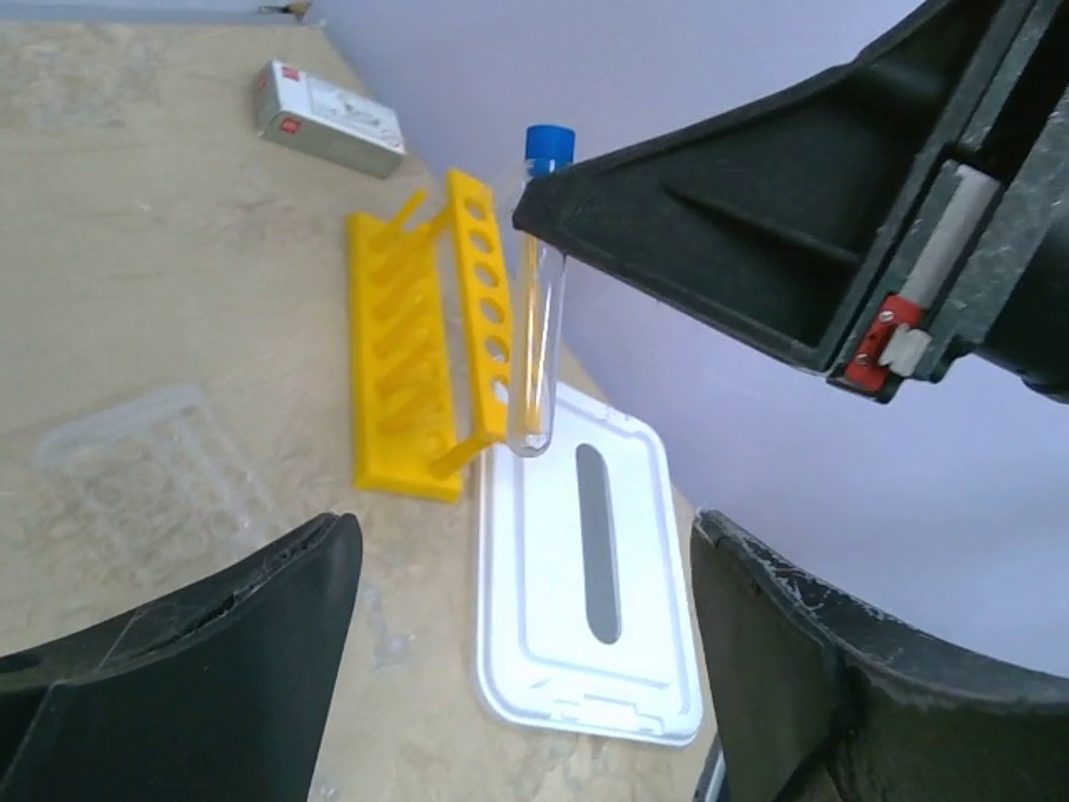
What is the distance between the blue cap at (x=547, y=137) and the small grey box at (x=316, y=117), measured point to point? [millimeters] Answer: Looks like 447 mm.
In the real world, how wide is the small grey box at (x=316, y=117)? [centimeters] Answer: About 6.0 cm, judging by the image.
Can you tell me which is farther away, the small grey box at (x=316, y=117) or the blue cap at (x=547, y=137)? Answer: Probably the small grey box.
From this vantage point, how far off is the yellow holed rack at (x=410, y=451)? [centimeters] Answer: It's roughly 48.5 cm from the lens.
